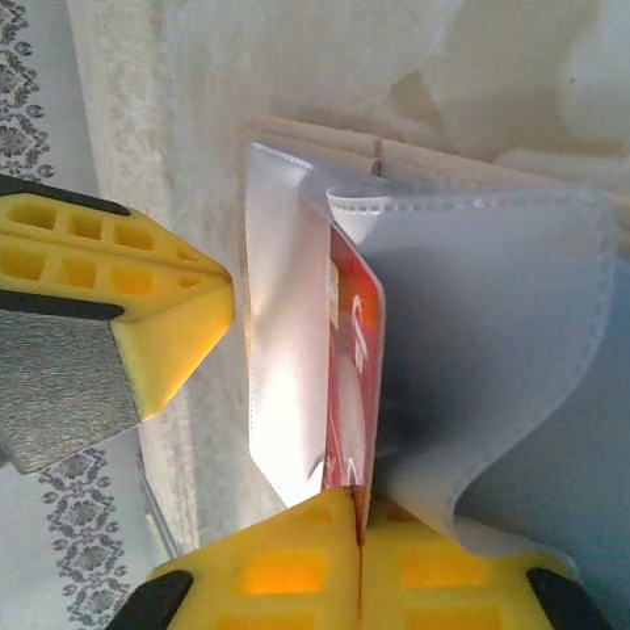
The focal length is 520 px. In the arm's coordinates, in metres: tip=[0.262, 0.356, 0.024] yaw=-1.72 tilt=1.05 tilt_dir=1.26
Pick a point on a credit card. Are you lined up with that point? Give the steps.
Credit card: pixel (352, 355)
Spot straight below the gripper: (426, 489)
Gap right in the picture ~ 0.001 m
Gap up in the picture ~ 0.032 m
Picture right, in the arm's axes = (cos(yaw), sin(yaw)) = (cos(-1.72), sin(-1.72)) = (-0.149, -0.989)
Picture up, in the arm's axes = (-sin(yaw), cos(yaw)) = (0.989, -0.149)
Move = gap right * picture right + gap up * picture up = 0.001 * (-0.149, -0.989) + 0.032 * (0.989, -0.149) = (0.031, -0.006) m
Target = tip + move = (0.262, 0.356) + (0.031, -0.006) = (0.293, 0.350) m
Length of the move = sqrt(0.031**2 + (-0.006)**2) = 0.032 m
Lined up (within 0.02 m)? 0.032 >= 0.02, so no
